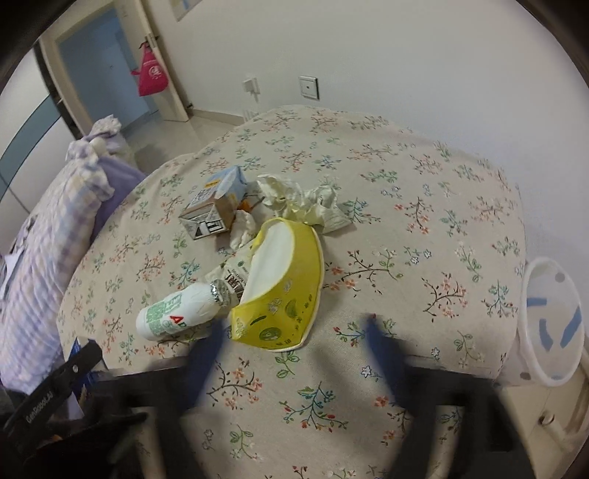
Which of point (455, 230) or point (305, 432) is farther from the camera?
point (455, 230)

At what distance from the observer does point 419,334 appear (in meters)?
0.17

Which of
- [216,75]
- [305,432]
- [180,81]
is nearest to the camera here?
[305,432]

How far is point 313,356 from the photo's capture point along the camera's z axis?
0.18 m

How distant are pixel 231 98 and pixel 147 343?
136.9 centimetres

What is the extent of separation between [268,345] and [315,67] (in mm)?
804

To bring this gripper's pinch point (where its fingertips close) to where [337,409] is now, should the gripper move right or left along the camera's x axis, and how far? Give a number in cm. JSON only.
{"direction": "right", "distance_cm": 3.2}

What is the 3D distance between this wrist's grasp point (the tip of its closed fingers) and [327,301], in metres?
0.08

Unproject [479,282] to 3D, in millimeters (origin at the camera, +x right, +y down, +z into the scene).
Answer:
(192, 25, 180)

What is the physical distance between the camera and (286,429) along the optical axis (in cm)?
14.8

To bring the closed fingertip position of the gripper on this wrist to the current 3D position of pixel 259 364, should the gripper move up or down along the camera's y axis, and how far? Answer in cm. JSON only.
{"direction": "down", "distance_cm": 5.6}

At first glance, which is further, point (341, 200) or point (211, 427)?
point (341, 200)

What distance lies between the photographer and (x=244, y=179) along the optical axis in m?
0.31

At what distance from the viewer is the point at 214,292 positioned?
7.32 inches

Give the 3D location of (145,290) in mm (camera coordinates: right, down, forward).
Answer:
(-196, 41, 248)

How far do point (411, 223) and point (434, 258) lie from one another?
5.1 centimetres

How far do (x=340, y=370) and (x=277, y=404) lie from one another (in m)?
0.06

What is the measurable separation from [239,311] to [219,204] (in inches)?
4.64

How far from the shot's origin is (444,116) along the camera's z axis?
0.39 m

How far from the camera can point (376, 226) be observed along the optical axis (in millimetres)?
243

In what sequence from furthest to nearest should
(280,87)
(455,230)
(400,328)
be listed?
(280,87)
(455,230)
(400,328)

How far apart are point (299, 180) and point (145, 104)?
401.3 cm

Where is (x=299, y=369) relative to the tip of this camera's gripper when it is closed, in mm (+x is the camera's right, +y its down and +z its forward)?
(2, 56, 46)

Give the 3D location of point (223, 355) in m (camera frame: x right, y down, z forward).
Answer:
(-0.068, 0.090, 0.192)

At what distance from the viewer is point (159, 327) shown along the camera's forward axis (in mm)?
184

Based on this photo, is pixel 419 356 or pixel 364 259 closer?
pixel 419 356

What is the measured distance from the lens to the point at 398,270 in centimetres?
20.9
